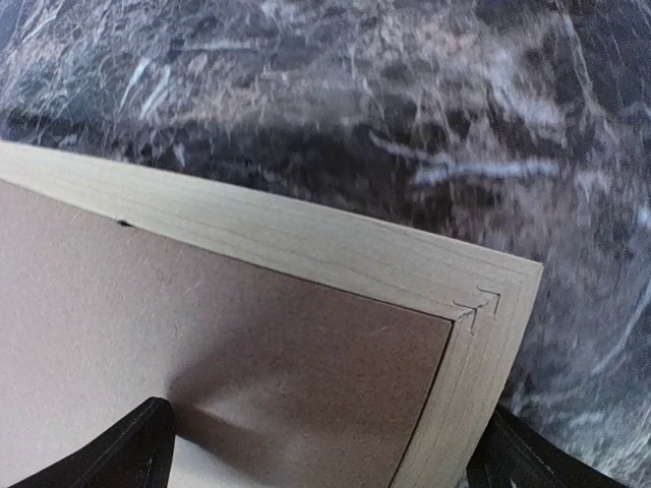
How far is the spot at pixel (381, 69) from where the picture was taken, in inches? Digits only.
4.0
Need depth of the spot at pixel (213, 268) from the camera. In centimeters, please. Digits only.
10.4
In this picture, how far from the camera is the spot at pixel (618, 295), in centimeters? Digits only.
8.4
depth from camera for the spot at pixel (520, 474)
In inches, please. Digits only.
2.4
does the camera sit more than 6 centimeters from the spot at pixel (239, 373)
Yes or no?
Yes.
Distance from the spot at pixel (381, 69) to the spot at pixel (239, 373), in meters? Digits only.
0.106
